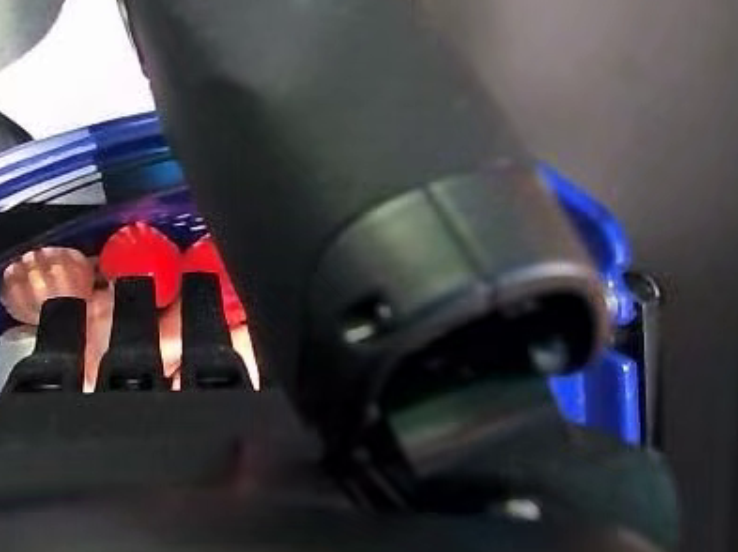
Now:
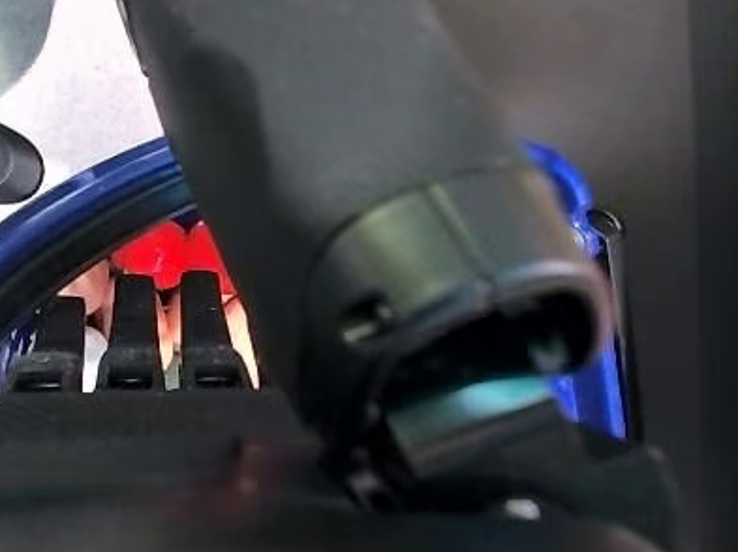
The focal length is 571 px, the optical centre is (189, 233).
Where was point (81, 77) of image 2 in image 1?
[97, 81]
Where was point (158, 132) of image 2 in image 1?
hidden
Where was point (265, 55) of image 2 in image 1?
on the gripper
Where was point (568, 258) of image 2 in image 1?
on the gripper
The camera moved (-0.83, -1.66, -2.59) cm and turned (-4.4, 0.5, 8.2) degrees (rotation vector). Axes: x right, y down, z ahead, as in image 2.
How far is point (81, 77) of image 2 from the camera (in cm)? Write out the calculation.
Same point in image 1: (97, 81)
Lens distortion: small
With the camera's turn undone = (97, 81) rotated by (4.4, -0.5, -8.2) degrees = (65, 48)
Disparity in y = 48 - 77 = -29 px
Pixels from centre = 48 - 233 = -185 px
Depth = (focal length * move down - pixels from centre * move ahead) / disparity = (571 * (-1.66) - (-185) * (-2.59)) / (-29) = (-947.86 - 479.15) / (-29) = -1427.01 / (-29) = 49.2 cm
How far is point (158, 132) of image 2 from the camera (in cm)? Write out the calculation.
Same point in image 1: hidden, so can't triangulate
Depth ≈ 52.6 cm
